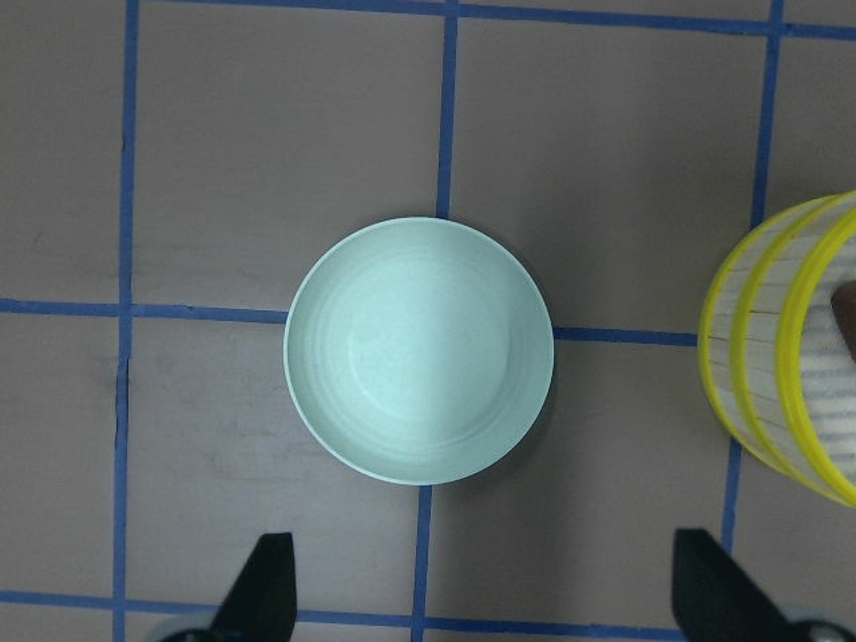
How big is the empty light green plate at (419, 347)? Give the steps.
Physical size ≈ 20.0 cm
Edge pixels: (284, 351), (554, 351)
Size in pixels = 554 - 284 = 270 px
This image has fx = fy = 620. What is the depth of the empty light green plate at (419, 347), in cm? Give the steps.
Depth = focal length · physical size / size in pixels = 620 · 20.0 / 270 = 45.9 cm
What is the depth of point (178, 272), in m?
0.480
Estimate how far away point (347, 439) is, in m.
0.478
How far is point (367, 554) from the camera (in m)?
0.495
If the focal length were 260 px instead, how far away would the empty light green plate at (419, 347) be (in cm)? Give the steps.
Depth = focal length · physical size / size in pixels = 260 · 20.0 / 270 = 19.3 cm
